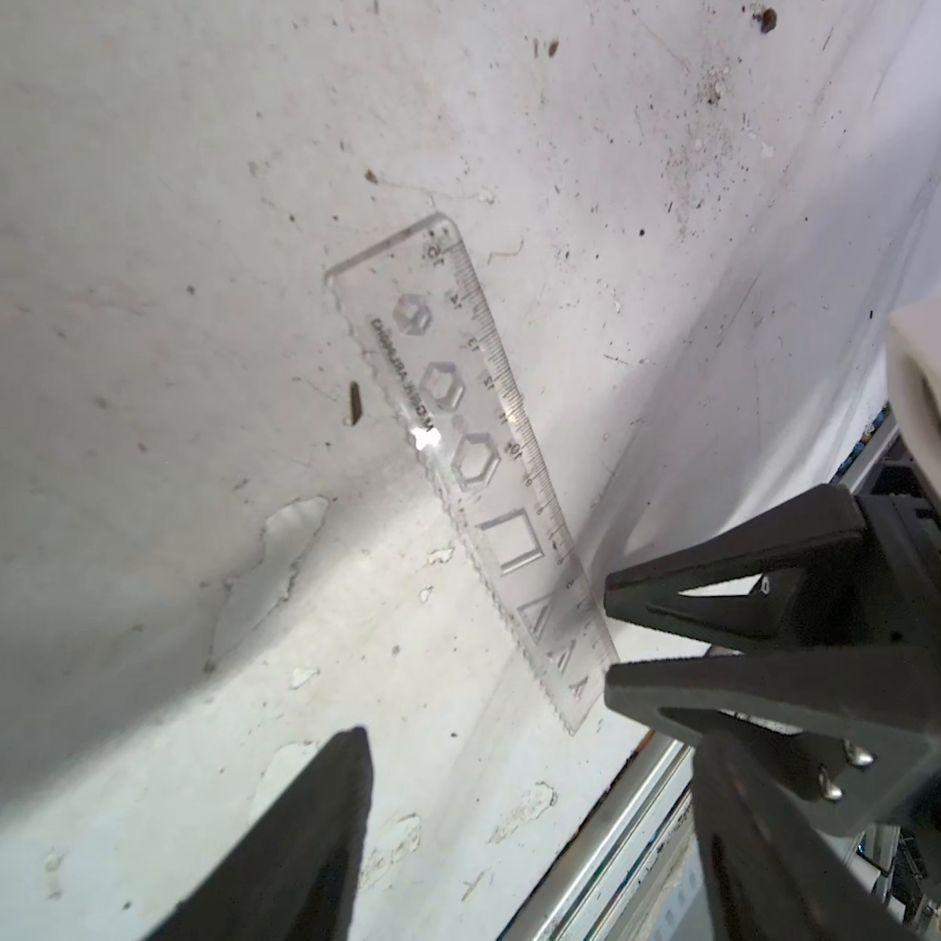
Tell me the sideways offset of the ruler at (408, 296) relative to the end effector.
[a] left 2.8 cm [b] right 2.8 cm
a

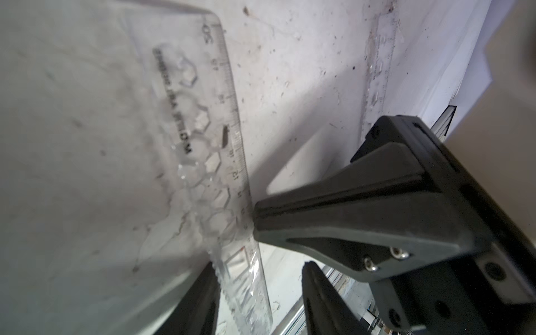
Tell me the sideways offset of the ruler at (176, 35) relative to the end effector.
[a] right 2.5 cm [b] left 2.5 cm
b

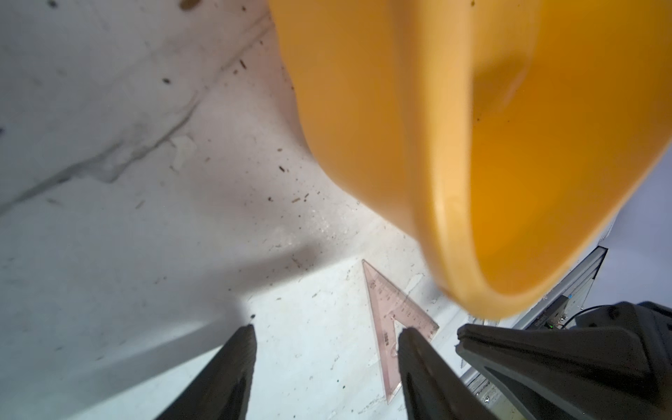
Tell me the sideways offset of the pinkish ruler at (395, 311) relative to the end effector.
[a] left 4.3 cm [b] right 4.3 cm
b

